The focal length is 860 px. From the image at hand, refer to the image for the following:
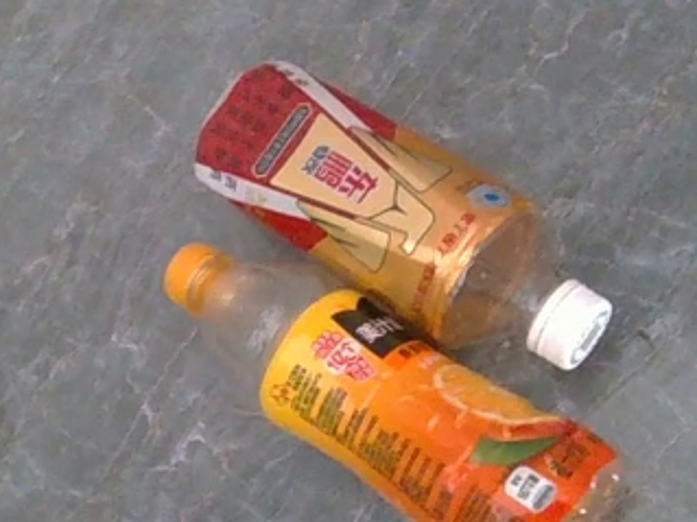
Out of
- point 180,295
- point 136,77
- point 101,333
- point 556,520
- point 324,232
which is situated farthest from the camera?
point 136,77

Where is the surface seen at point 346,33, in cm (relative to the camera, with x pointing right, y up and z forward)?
(-0.2, 11.6, 44.8)

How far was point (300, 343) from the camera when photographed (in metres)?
0.32

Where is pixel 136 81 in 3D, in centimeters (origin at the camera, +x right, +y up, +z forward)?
(-12.1, 10.2, 49.0)

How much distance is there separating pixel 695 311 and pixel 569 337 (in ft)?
0.21

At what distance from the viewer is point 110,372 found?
42.1 cm

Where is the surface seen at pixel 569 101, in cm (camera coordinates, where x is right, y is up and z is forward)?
(9.7, 7.0, 38.9)

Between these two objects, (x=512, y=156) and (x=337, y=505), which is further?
(x=512, y=156)

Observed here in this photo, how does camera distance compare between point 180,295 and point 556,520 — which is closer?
point 556,520

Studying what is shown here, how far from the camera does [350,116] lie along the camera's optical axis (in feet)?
1.15

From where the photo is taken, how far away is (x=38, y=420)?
0.43 meters

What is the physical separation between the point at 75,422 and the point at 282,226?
0.16 m

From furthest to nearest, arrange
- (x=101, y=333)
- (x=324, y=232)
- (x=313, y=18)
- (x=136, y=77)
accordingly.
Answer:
(x=136, y=77) → (x=313, y=18) → (x=101, y=333) → (x=324, y=232)

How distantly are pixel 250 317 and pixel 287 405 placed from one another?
0.130 ft

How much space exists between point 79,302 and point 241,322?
14.7 centimetres

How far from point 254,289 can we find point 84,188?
6.96 inches

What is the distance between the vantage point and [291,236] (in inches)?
13.89

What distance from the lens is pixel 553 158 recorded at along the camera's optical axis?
0.38 meters

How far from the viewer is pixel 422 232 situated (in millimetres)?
316

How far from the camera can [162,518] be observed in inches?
14.99

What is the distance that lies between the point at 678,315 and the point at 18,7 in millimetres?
444

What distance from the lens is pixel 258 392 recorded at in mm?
327

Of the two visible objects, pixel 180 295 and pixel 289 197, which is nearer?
pixel 289 197
